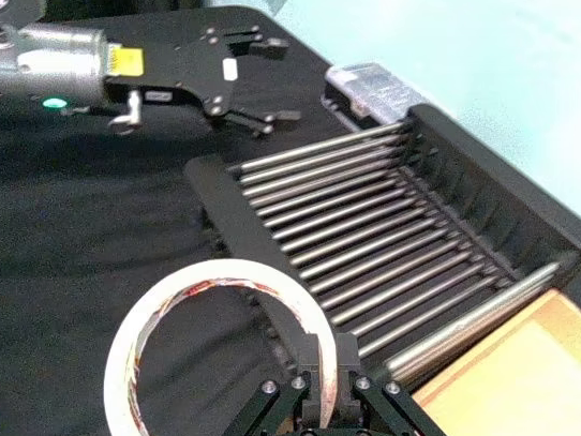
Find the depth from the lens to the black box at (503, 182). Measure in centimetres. 35cm or so.
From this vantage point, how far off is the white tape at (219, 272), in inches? About 8in from the camera.
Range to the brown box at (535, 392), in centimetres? The depth is 31cm.
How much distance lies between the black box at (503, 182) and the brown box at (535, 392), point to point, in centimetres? Roughly 17cm.
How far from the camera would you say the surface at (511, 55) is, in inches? Roughly 17in from the viewpoint.
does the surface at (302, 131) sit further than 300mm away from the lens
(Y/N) Y
